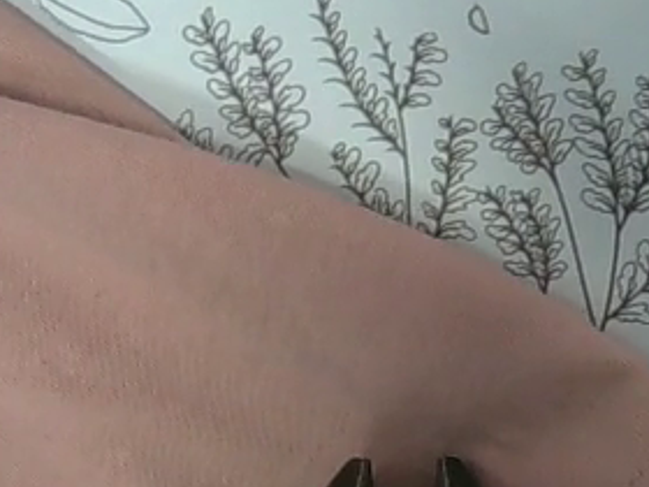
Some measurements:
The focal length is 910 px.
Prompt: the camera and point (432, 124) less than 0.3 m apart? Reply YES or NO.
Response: YES

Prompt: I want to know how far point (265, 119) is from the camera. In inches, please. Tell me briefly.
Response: From where the picture was taken, point (265, 119) is about 5.9 in away.

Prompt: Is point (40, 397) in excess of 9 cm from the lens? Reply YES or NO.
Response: YES

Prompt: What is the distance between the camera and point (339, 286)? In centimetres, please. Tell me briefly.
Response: Point (339, 286) sits 14.8 cm from the camera.

